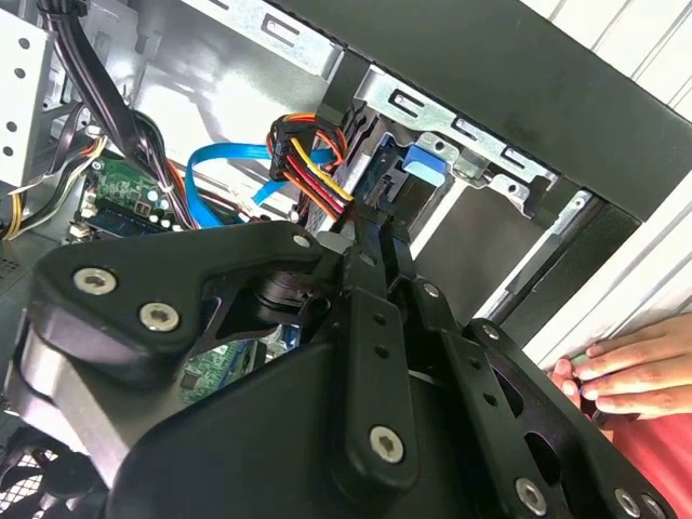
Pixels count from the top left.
direct distance the point at <31, 461>–the point at <506, 443> (centimetres): 41.2
the point at <97, 289> range from camera (centimetres): 7.0
depth of the point at <554, 380> (centimetres): 43.3
distance from the point at <554, 380> to the point at <260, 120> (centimetres): 37.6
the point at <31, 461> distance from lens (centimetres): 34.4
the point at <506, 443> distance from lens (centimetres): 7.6
the point at <147, 322> z distance from camera (centimetres): 6.9
